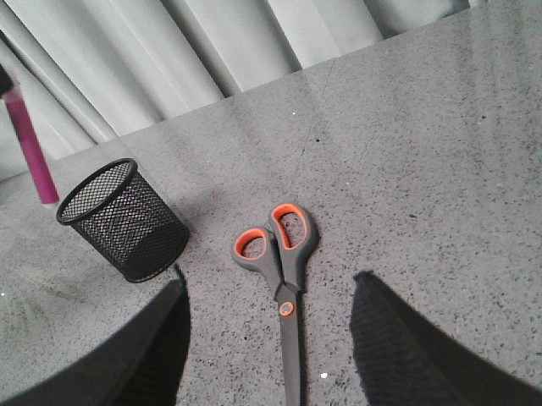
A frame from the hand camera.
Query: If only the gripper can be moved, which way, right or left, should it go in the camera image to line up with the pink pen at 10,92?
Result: Left.
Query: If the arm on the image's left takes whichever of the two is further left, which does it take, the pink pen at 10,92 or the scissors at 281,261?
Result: The pink pen.
